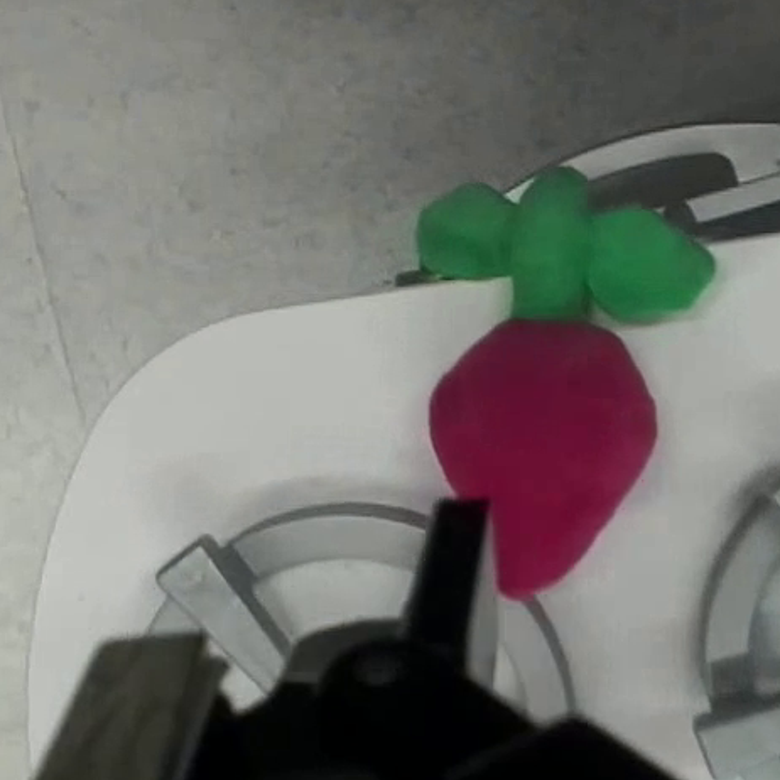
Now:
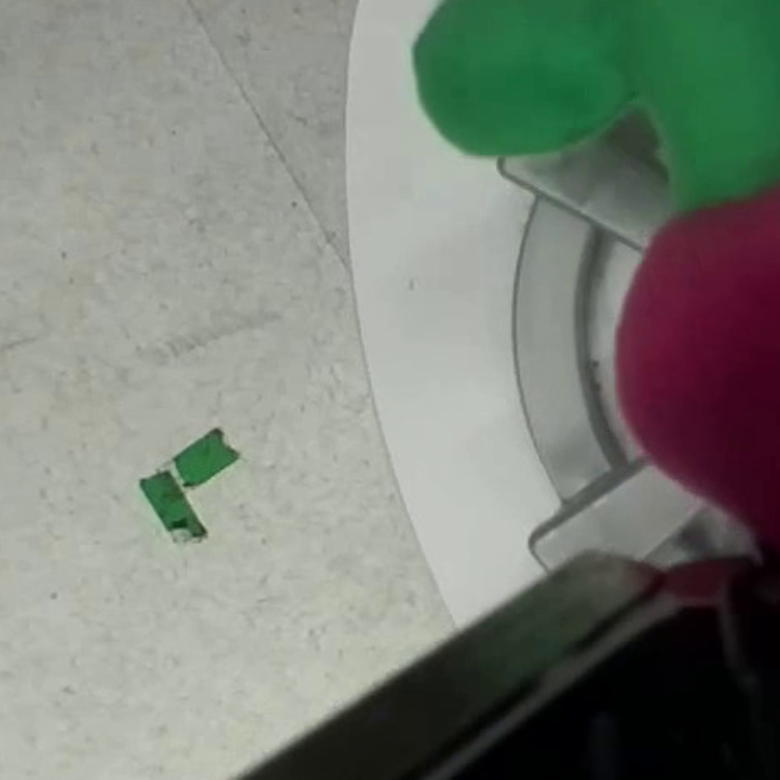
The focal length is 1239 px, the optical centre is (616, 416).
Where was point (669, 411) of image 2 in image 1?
moved
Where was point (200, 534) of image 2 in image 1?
out of view
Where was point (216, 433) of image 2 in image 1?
out of view
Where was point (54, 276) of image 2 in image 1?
out of view
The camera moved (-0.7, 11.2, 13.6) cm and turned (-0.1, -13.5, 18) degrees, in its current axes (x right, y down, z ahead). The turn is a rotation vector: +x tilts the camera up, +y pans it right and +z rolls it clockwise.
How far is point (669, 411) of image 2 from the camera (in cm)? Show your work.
Match in image 1: it moved, so can't triangulate
Estimated depth ≈ 15.3 cm
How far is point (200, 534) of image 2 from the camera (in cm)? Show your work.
Match in image 1: out of view, so can't triangulate
Estimated depth ≈ 77.4 cm
